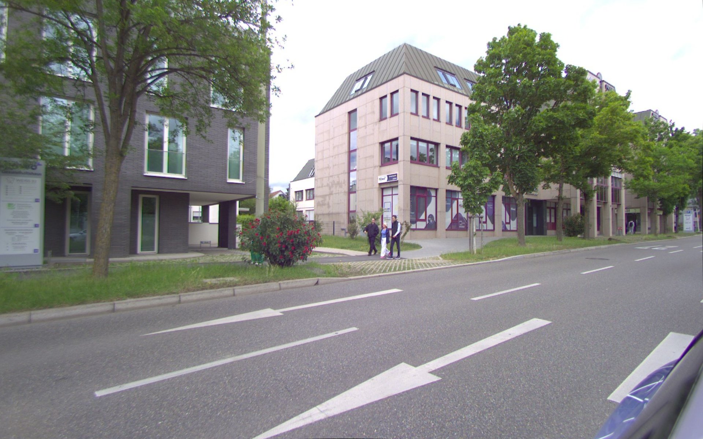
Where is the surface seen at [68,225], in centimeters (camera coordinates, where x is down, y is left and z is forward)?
(40, 1183, 1545)

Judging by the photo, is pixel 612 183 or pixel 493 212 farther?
pixel 612 183

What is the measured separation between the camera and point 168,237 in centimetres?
1741

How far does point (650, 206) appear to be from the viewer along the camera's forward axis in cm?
4368

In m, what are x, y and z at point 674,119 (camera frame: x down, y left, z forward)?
(-10.32, -36.84, 40.85)

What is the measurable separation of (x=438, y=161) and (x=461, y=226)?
17.6 ft

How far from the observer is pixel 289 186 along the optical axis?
6622cm

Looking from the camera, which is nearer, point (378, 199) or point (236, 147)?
point (236, 147)

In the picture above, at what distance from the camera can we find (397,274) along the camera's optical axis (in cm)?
974

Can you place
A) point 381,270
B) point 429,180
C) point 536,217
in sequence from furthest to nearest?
point 536,217 → point 429,180 → point 381,270

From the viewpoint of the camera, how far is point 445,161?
27.1m

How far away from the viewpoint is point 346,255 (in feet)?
54.2

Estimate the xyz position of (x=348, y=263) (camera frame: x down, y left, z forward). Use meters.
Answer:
(1.57, -0.05, 12.25)

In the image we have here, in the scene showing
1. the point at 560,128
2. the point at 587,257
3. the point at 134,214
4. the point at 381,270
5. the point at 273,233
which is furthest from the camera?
the point at 560,128

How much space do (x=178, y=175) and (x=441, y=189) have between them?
17.8 m

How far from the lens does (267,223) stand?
362 inches

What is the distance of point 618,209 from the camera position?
4624 cm

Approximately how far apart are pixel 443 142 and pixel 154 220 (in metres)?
19.8

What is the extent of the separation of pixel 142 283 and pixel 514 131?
1780 centimetres

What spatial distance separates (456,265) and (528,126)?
1162 cm

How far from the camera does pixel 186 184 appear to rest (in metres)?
16.6

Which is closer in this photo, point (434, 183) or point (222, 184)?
point (222, 184)

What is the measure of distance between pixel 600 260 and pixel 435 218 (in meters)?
13.6
